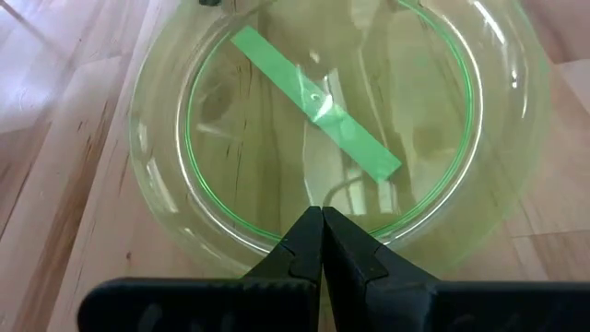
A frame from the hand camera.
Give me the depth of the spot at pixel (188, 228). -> about 0.134 m
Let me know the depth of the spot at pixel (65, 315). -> about 0.126 m
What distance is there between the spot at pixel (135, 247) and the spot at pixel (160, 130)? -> about 0.065 m
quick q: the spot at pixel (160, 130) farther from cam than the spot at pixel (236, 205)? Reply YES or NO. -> YES
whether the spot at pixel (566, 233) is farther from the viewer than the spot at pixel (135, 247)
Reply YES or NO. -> NO
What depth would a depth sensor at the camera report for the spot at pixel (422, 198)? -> about 0.121 m
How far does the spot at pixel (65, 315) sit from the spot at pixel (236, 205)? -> about 0.086 m
